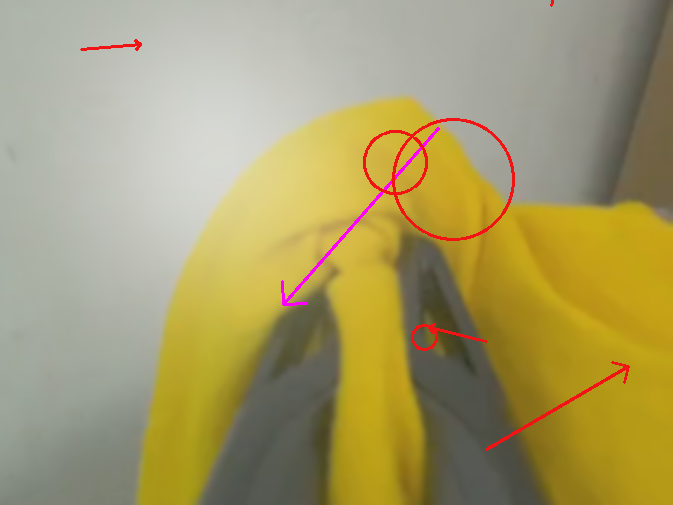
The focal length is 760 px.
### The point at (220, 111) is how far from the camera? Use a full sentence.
Relative to the camera, the point at (220, 111) sits at a depth of 57.7 cm.

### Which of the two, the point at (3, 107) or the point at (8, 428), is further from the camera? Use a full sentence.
Of the point at (3, 107) and the point at (8, 428), the one sitting further away is the point at (8, 428).

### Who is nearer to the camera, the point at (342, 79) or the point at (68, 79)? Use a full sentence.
Checking the point at (342, 79) against the point at (68, 79), the one with less depth is the point at (68, 79).

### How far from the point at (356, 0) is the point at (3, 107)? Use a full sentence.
From the point at (3, 107) to the point at (356, 0) it is 27.4 cm.

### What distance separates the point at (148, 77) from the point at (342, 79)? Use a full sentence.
A string stretched from the point at (148, 77) to the point at (342, 79) would measure 17.6 cm.

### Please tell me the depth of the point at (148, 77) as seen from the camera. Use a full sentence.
Measured from the camera, the point at (148, 77) is 52.5 cm away.

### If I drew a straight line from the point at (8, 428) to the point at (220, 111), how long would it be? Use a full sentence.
The 3D distance between the point at (8, 428) and the point at (220, 111) comes to 29.3 cm.

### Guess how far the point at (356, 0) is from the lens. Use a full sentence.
Seen from the camera, the point at (356, 0) lies at a depth of 59.7 cm.

